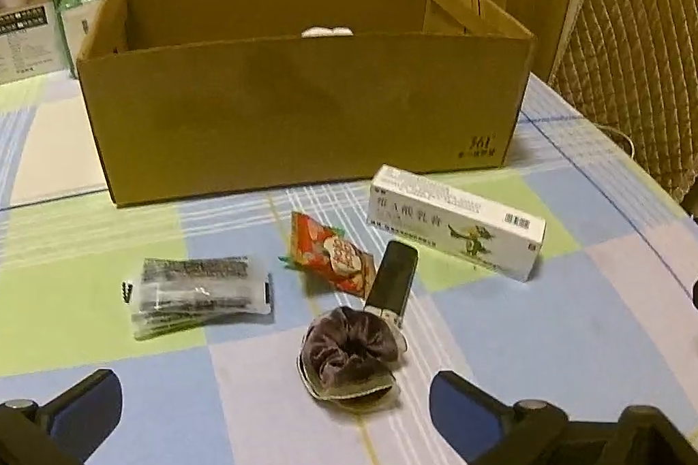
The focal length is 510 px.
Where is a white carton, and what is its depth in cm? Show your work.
Position in the image: (458, 222)
Edges: (443, 253), (466, 191)
Span in pixels = sqrt((466 - 443)**2 + (253 - 191)**2) = 66 px
Physical span ~ 4.7 cm
Distance from the camera = focal length * physical span / span in pixels = 510 * 4.7 / 66 = 36.3 cm
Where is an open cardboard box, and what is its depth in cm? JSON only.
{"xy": [305, 114], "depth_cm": 35.5}
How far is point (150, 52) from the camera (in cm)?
30.1
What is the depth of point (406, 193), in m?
0.340
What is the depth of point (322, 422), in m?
0.265
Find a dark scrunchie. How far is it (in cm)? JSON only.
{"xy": [349, 359], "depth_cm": 25.9}
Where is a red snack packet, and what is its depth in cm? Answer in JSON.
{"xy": [332, 257], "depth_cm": 31.5}
